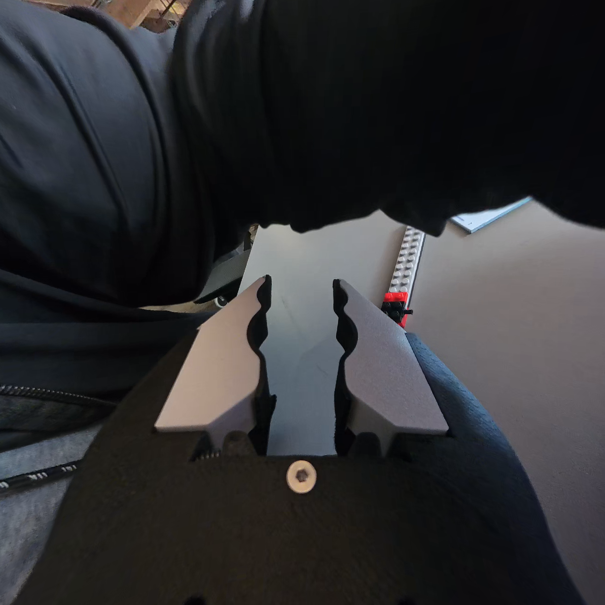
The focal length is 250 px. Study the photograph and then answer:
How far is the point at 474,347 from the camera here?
0.146m

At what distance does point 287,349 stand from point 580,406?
0.592 ft

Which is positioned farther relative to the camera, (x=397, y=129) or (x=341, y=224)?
(x=341, y=224)

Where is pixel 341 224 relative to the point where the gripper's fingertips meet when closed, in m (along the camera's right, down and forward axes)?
(0.050, -0.082, 0.161)

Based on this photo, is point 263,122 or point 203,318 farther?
point 203,318

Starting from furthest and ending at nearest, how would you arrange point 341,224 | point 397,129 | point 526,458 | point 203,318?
point 341,224, point 203,318, point 526,458, point 397,129

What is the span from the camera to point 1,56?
104 mm

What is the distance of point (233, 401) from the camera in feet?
0.225

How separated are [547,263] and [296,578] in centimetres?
19.7

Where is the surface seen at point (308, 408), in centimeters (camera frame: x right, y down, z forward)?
(0.4, 7.6, 18.2)

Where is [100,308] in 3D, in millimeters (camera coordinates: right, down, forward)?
(-148, 4, 185)

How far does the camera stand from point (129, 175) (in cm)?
13.7

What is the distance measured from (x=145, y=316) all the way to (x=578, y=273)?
0.956ft

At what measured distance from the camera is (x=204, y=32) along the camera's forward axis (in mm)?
122

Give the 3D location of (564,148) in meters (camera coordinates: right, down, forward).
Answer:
(0.062, -0.037, 0.060)

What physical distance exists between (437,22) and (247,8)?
0.087 metres

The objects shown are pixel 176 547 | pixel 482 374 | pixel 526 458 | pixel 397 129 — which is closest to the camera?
pixel 176 547

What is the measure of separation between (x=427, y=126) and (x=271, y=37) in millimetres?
69

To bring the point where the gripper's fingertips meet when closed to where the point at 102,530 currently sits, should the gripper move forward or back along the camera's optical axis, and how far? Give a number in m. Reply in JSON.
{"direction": "back", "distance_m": 0.107}

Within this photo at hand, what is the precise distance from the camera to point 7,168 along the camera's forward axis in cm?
11.0

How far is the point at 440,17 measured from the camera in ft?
0.198

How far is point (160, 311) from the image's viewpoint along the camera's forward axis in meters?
0.222

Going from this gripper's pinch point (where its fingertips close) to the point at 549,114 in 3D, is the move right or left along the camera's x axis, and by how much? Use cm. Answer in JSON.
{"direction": "right", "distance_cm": 5.8}

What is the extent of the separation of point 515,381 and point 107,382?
243 mm

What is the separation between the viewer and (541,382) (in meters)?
0.121

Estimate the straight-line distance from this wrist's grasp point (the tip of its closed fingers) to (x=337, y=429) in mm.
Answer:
98

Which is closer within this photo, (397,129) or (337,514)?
(337,514)
